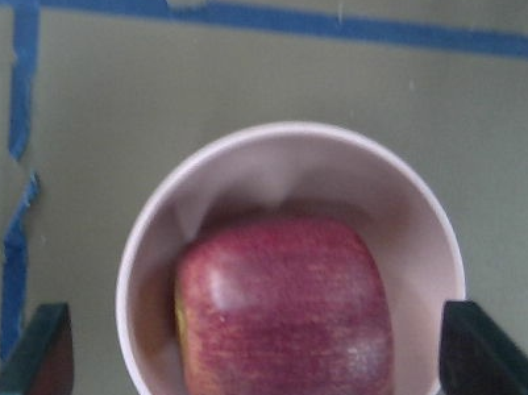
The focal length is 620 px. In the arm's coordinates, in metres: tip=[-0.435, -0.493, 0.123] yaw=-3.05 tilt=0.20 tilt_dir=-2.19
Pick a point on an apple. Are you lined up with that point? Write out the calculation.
Apple: at (285, 325)
Spot straight below the gripper: (227, 275)
Error right in the image ≈ 0.019 m
Error up in the image ≈ -0.017 m
Image right, in the arm's axes = (cos(yaw), sin(yaw)) = (cos(-3.05), sin(-3.05)) = (-0.996, -0.091)
Image up, in the arm's axes = (-sin(yaw), cos(yaw)) = (0.091, -0.996)
Move = error right × image right + error up × image up = 0.019 × (-0.996, -0.091) + (-0.017) × (0.091, -0.996) = (-0.020, 0.015) m
New position = tip + move = (-0.435, -0.493) + (-0.020, 0.015) = (-0.455, -0.478) m
Length of the move = √((-0.020)² + 0.015²) = 0.025 m
Lined up (within 0.02 m)? 0.025 ≥ 0.02, so no
